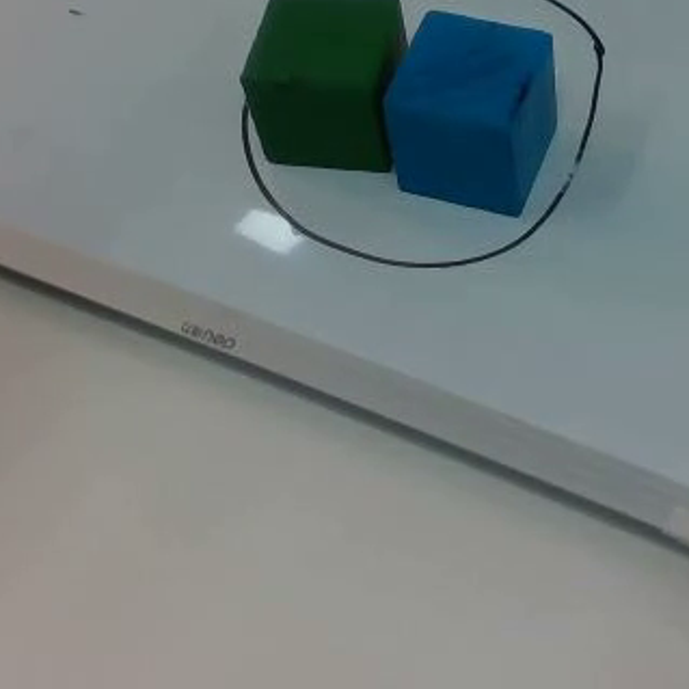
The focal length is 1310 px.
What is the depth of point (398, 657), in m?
0.39
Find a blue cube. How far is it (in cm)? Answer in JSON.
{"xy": [474, 93], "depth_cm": 45.9}
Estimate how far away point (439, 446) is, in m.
0.44
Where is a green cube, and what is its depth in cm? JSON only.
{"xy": [329, 46], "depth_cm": 48.3}
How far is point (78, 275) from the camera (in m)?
0.49
